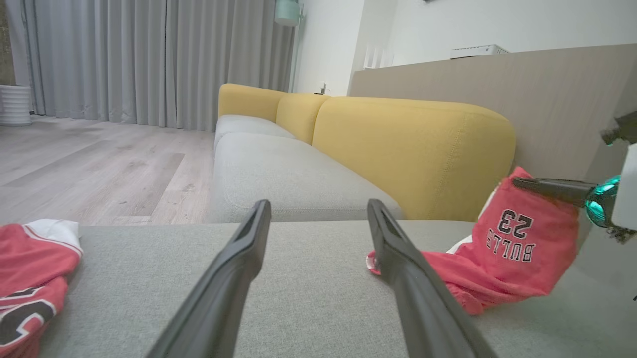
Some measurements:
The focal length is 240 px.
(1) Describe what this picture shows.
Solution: A robot gripper's open fingers reach over a grey surface in a room with a yellow and grey sofa, while another gripper on the right lifts a red garment and more red fabric lies on the left.
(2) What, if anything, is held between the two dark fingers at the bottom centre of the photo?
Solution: Nothing appears to be held between those two fingers, which are open.
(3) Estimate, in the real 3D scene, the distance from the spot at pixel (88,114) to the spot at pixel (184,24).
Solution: 160.3 centimetres.
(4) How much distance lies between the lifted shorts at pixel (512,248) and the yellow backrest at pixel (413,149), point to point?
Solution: 56.7 centimetres.
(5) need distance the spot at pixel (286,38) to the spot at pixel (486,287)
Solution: 385.6 centimetres.
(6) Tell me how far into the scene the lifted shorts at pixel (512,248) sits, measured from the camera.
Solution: 30.6 centimetres.
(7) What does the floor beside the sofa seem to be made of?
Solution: Wood or wood-look planks
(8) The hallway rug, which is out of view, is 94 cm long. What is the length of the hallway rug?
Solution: 94 cm
